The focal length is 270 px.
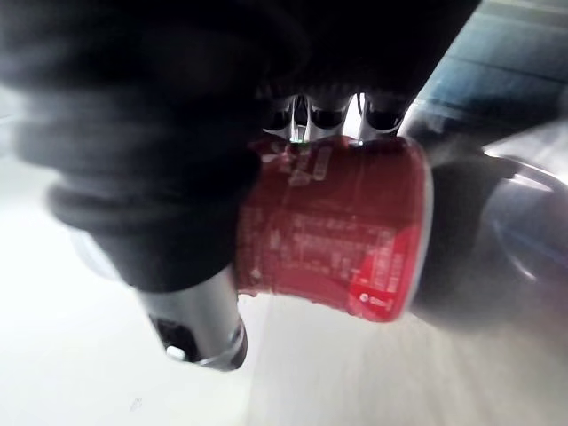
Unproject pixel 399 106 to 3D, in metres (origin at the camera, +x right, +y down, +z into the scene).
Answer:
(0.044, -0.042, 0.097)

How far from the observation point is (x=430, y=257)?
0.137 m

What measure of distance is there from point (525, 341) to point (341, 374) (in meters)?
0.154

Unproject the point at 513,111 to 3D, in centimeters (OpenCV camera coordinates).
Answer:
(8.8, -4.1, 9.9)

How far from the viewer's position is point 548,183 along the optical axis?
0.089m

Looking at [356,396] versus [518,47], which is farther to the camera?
[356,396]

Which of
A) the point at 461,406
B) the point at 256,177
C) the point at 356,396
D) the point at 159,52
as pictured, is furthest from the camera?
the point at 356,396

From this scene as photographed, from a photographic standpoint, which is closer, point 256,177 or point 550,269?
point 256,177

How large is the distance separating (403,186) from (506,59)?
0.244 ft

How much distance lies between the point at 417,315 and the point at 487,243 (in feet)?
0.185

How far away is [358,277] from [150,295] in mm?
59

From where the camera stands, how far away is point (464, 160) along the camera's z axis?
0.120m

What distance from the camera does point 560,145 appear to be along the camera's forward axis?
0.280ft

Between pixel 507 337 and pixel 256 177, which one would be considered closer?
pixel 256 177

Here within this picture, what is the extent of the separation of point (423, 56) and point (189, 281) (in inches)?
3.18

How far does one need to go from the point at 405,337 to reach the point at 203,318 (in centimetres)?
12.9

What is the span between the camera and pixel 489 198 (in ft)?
0.357

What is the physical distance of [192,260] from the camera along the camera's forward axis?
0.217 feet

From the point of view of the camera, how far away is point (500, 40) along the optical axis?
102 mm

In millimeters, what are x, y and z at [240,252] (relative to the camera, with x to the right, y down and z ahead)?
(-11, 10, 86)

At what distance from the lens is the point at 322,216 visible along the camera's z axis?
0.081 meters

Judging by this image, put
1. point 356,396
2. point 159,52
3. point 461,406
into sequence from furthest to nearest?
point 356,396, point 461,406, point 159,52

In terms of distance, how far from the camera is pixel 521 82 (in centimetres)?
9.6
